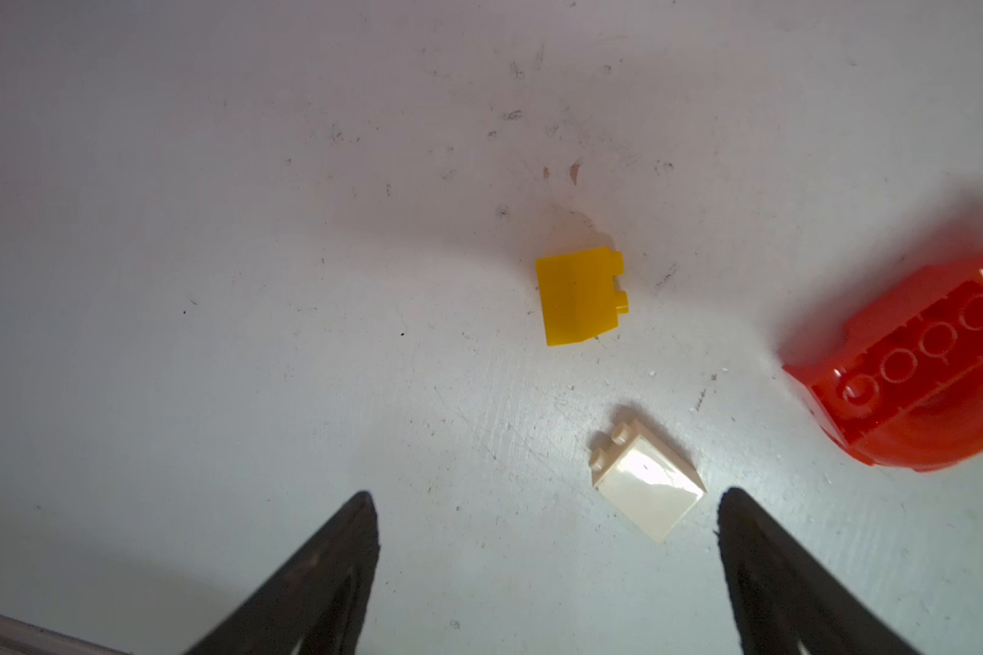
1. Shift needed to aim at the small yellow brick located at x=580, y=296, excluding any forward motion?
right by 1.5 centimeters, up by 1.8 centimeters
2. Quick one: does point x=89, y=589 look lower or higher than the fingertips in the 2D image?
lower
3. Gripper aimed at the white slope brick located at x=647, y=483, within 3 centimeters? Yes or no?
no
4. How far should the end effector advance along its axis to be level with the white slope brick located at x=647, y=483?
5.7 centimeters
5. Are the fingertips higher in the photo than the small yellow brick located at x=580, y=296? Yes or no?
no
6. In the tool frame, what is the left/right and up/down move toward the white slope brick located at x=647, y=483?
right by 4.6 centimeters, down by 5.9 centimeters
